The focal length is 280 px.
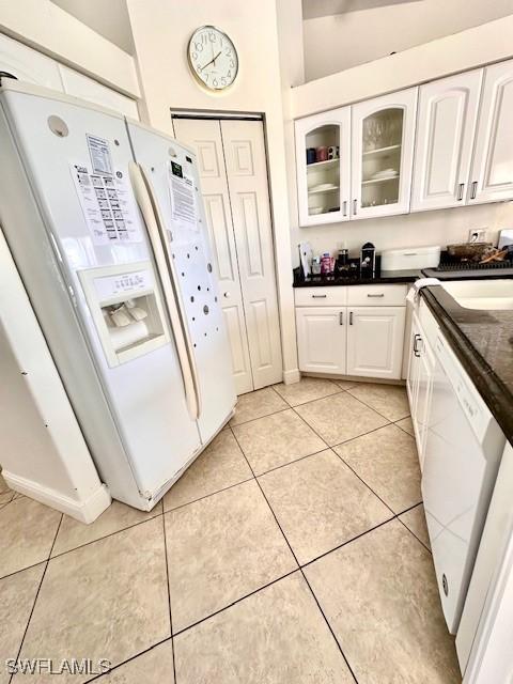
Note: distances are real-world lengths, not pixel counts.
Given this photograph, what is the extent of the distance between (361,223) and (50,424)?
2603 millimetres

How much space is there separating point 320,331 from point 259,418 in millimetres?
854

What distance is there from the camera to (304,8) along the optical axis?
2.16m

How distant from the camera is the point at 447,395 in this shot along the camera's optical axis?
91cm

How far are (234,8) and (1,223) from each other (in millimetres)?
1850

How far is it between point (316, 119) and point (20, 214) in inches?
81.0

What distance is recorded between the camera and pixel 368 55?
2.22 meters

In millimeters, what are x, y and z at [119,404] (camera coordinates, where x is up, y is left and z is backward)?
(-261, 572, -1174)

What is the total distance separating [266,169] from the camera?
202cm

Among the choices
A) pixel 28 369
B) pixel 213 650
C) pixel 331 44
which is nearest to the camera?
pixel 213 650

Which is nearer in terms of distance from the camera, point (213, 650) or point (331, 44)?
point (213, 650)

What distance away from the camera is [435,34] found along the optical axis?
2076 mm

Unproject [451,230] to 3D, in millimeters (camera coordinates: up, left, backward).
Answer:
(907, -1585, -2289)

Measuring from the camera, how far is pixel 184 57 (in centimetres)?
163

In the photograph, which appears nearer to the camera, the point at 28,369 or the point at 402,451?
the point at 28,369

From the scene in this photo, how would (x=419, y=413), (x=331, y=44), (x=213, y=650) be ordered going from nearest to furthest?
(x=213, y=650) → (x=419, y=413) → (x=331, y=44)

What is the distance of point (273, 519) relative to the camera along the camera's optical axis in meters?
1.33

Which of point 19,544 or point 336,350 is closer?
point 19,544

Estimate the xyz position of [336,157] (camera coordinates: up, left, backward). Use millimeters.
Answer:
(1429, -617, -2184)

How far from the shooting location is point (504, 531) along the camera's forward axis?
0.54 meters

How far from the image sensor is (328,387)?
94.9 inches

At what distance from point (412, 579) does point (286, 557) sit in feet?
1.54

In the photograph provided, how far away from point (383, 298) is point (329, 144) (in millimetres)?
1304
